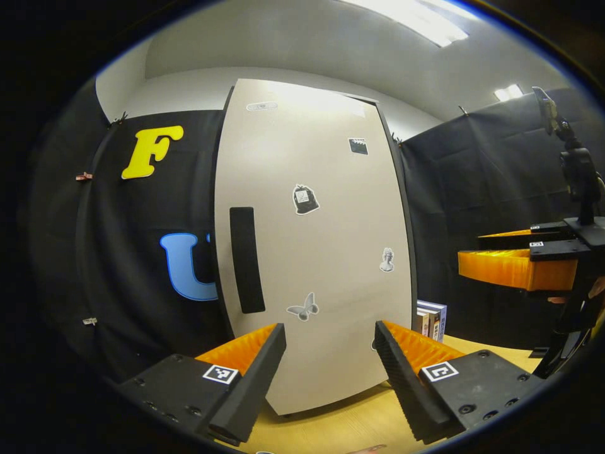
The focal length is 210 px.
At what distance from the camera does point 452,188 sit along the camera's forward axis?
100.1 cm

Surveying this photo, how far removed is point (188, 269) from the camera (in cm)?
69.1

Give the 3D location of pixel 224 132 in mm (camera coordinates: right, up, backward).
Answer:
(-156, 204, -329)

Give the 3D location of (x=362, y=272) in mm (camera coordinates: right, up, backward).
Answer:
(106, -93, -343)

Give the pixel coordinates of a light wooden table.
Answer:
[353, 422]

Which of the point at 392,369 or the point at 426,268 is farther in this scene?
the point at 426,268

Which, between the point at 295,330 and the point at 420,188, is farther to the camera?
the point at 420,188

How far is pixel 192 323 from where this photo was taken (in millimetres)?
652

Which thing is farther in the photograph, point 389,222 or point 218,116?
point 218,116

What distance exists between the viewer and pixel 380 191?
1.227ft

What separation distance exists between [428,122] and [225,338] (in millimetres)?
2639

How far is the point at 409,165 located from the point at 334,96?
1198mm

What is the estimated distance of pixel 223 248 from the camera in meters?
0.296

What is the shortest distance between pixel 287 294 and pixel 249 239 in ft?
0.379

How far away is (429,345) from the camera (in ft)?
0.272

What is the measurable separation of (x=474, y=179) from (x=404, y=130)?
2.848 feet

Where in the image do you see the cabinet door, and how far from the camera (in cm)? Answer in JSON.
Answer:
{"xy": [316, 239], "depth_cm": 33.3}

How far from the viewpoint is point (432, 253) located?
3.737 feet

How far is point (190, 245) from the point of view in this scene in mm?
714
